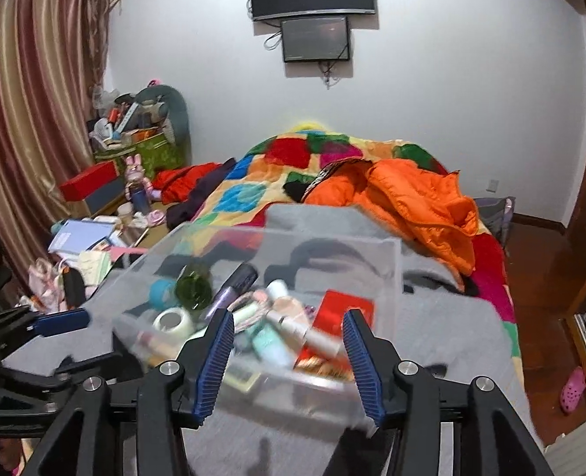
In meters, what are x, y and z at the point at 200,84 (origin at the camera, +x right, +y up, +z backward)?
(-0.633, 1.072, -1.584)

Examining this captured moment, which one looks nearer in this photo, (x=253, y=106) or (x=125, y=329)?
(x=125, y=329)

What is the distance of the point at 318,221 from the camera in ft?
1.457

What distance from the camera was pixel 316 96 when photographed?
5.001 feet

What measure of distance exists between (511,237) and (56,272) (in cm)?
243.7

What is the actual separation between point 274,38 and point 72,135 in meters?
1.489

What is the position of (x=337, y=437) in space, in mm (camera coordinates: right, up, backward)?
(34, -146, -158)

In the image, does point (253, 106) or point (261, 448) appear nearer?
point (261, 448)

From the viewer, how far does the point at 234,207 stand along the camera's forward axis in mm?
705

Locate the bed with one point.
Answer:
(349, 150)

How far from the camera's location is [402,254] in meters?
0.441

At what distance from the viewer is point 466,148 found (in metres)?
1.450

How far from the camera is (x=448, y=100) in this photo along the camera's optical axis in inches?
51.70

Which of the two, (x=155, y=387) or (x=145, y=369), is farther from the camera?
(x=145, y=369)

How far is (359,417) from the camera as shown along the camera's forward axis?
0.150m

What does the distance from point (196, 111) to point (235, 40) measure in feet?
1.922

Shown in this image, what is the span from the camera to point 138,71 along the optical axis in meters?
1.542

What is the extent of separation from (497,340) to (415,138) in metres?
1.611
